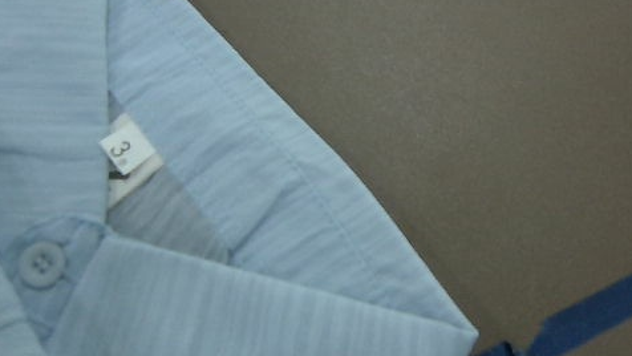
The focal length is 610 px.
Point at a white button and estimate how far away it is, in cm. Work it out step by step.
Location: (43, 259)
Edge pixels: (19, 265), (64, 265)
Apparent span = 64 − 19 = 45 px
Actual span ≈ 1.3 cm
Depth = focal length × actual span ÷ apparent span = 610 × 1.3 ÷ 45 = 17.6 cm
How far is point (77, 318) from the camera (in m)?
0.16
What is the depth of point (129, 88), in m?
0.21
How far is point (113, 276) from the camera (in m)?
0.17
